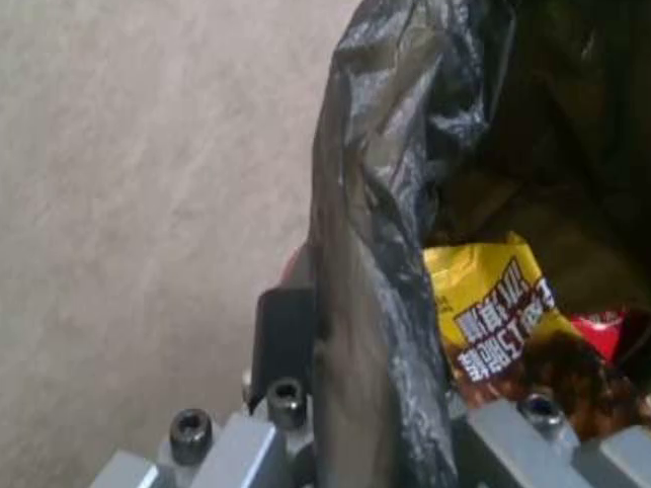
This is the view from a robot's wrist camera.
Where along the depth axis is the spot at pixel column 343, row 8, counting from the camera?
(A) 52.5cm (B) 95.3cm
A
Let me know the depth of the spot at pixel column 274, row 243.
(A) 90.6cm (B) 43.3cm
B
Checking: how far is the spot at pixel column 28, row 106 from the spot at pixel column 189, row 9?
(A) 32.8cm (B) 15.5cm
B
Roughly how far is the spot at pixel column 235, row 278 from the spot at pixel column 95, row 90 in the actual scene?
(A) 33.1cm (B) 16.6cm
B
Compute the depth of the spot at pixel column 113, row 194 in camera coordinates.
(A) 39.6cm (B) 21.6cm
A
Report the depth value at the spot at pixel column 28, row 106.
(A) 38.0cm (B) 9.3cm (C) 18.8cm
A
